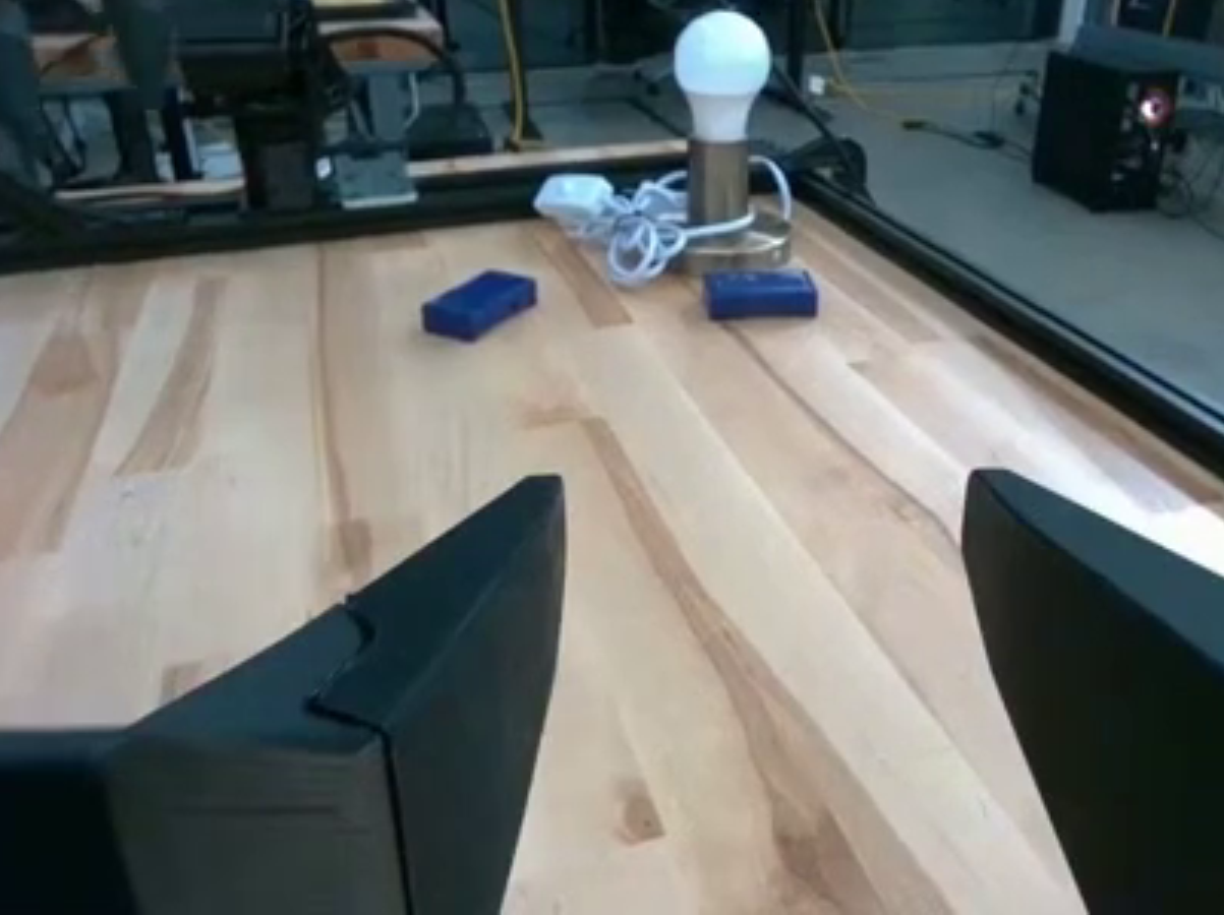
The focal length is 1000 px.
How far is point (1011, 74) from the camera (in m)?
4.641
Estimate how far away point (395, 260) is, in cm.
64.7
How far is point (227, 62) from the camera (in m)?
0.599
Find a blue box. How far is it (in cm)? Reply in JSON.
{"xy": [459, 318], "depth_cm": 53.5}
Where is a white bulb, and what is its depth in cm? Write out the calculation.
Pixel: (721, 59)
Edge pixels: (723, 10), (723, 141)
Apparent size = 141 - 10 = 131 px
Physical size ≈ 7.7 cm
Distance = focal length × physical size / apparent size = 1000 × 7.7 / 131 = 58.8 cm
